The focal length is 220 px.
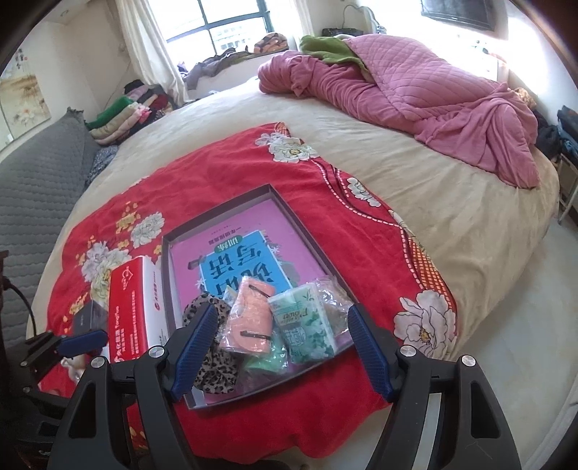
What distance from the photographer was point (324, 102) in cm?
74.6

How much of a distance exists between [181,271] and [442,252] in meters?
0.414

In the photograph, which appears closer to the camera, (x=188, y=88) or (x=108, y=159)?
(x=108, y=159)

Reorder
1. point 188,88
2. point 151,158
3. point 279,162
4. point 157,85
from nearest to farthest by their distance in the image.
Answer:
point 279,162
point 151,158
point 157,85
point 188,88

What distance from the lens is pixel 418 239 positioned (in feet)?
0.954

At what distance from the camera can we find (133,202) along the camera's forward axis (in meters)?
0.548

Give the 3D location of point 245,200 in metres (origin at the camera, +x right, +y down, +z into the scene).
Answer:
(-0.073, -0.087, 0.400)

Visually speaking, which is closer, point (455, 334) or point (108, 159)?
point (455, 334)

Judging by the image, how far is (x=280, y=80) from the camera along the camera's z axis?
823 mm

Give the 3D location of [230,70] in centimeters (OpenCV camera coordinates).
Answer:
(-67.7, -219.9, 207.2)

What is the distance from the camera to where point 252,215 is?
1.292 feet

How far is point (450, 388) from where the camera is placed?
58 mm

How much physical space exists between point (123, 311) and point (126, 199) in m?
0.506

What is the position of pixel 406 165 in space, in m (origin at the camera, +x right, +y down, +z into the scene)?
(0.262, -0.177, 0.406)

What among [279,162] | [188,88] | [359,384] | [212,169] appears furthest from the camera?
[188,88]

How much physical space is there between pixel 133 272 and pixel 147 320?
0.268 ft

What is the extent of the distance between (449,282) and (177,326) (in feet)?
1.255

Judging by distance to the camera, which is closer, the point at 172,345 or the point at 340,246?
the point at 172,345

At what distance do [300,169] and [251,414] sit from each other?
0.428 metres

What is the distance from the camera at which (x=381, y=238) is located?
1.015 ft

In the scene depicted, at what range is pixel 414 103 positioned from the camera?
1.481 feet

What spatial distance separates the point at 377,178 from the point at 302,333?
33.0 cm

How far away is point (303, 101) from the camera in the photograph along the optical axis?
791mm
